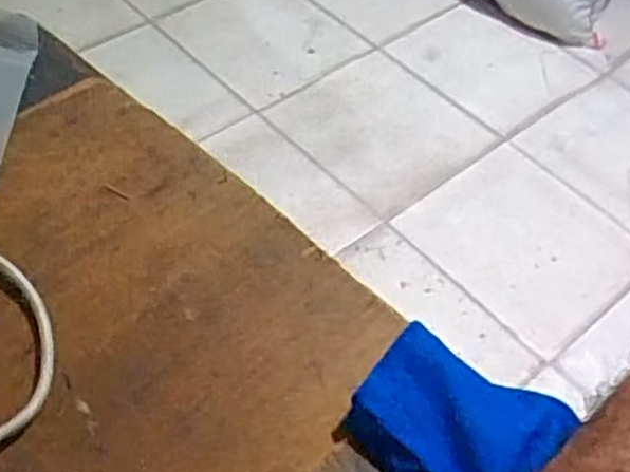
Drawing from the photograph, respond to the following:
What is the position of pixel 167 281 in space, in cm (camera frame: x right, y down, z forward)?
(-9.6, 2.9, 50.5)

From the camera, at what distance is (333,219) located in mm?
1653

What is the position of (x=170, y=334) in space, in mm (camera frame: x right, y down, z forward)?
(-89, 60, 484)

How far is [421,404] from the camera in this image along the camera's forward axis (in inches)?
18.56

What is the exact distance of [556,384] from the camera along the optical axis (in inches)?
58.58

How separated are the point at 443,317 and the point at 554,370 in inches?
8.34

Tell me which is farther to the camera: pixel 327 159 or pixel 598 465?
pixel 327 159

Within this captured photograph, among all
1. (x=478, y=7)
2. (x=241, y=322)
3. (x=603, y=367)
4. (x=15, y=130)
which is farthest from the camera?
(x=478, y=7)

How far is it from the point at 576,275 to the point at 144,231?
1.303 metres

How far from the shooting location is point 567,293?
163.2 centimetres

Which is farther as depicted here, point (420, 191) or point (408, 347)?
point (420, 191)

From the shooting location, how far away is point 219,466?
0.443 meters

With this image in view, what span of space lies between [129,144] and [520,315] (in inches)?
45.78

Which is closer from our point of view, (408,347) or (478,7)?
(408,347)

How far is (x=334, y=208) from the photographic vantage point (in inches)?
65.64

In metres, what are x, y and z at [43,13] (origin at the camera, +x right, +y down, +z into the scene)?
(-0.662, -0.545, 1.844)

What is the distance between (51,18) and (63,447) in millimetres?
1649

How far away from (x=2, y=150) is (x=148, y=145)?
104 mm

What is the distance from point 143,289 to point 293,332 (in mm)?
99

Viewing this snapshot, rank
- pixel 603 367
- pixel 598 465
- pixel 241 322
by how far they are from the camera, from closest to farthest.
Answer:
1. pixel 598 465
2. pixel 241 322
3. pixel 603 367

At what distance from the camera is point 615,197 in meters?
1.827

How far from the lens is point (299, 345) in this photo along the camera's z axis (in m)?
0.496

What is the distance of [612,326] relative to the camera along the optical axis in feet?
5.135
